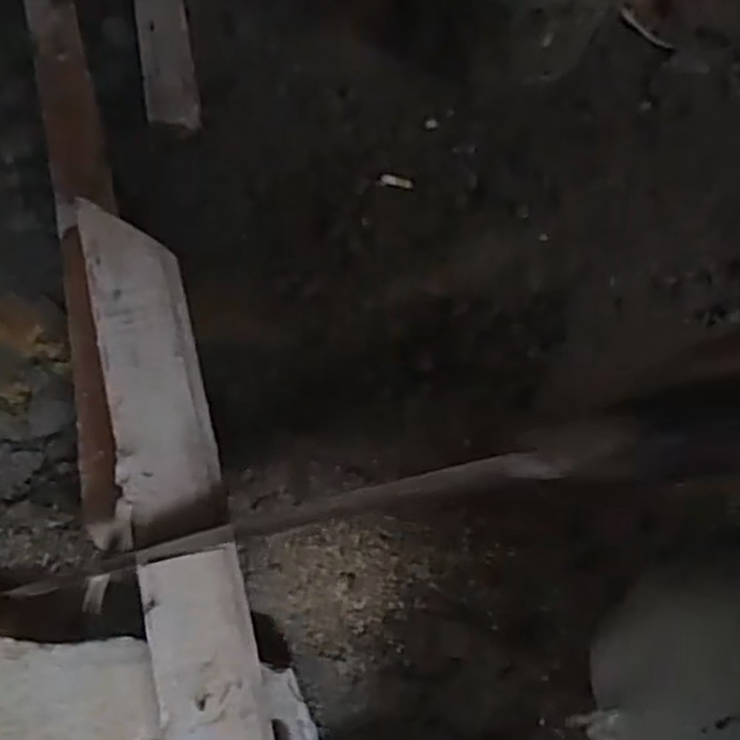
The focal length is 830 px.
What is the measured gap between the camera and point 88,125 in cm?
79.9

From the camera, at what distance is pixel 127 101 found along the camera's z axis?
2.752 feet

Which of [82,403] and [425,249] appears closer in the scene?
[82,403]

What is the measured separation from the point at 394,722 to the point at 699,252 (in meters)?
0.53

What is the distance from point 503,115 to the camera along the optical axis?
0.89 metres

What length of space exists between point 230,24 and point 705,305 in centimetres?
58.1

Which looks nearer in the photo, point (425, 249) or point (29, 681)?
point (29, 681)

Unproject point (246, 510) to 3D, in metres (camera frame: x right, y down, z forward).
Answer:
(-0.100, 0.113, 0.646)

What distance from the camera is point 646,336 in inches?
30.18

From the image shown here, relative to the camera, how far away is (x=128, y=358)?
52.3 cm

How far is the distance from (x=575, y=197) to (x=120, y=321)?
49.4 centimetres

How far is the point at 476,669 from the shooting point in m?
0.59

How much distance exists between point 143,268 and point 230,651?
0.838ft

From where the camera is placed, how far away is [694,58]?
996mm

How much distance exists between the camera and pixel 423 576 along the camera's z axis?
2.065ft

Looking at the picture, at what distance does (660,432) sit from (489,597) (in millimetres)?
271

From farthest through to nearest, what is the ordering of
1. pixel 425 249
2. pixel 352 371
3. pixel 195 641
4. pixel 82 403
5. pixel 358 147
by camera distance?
1. pixel 358 147
2. pixel 425 249
3. pixel 352 371
4. pixel 82 403
5. pixel 195 641

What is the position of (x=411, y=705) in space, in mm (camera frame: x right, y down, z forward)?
(28, 236, 572)

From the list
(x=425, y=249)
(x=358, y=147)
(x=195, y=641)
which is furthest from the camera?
(x=358, y=147)

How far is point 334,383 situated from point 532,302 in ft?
0.66

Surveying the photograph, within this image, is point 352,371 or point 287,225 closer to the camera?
point 352,371

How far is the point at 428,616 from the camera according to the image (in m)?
0.61

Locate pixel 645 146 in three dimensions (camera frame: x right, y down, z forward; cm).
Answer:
(27.5, -22.5, 90.3)
